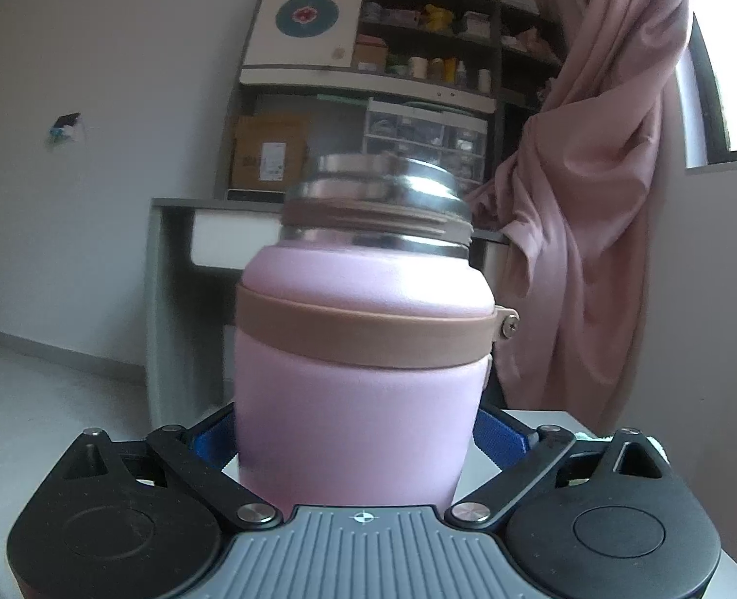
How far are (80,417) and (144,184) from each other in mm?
1009

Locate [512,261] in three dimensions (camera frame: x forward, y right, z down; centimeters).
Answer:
(76.4, 32.3, -8.7)

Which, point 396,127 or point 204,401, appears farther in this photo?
point 204,401

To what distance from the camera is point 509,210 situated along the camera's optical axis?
3.038 ft

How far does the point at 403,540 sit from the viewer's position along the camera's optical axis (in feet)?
0.169

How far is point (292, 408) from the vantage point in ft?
0.266

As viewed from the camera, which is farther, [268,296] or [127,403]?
[127,403]

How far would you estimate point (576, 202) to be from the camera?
2.572 feet

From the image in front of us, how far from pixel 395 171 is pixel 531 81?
154.4 cm

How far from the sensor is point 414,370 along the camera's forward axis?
3.14 inches

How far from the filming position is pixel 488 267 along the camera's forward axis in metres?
0.797

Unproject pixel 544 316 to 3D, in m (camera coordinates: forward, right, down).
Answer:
(0.759, 0.404, 0.034)

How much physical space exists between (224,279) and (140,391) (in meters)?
0.667

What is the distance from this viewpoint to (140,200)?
1302 millimetres

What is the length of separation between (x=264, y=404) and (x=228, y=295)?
4.512 ft

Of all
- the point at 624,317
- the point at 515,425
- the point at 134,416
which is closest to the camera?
the point at 515,425

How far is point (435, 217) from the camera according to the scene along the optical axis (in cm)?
9.2
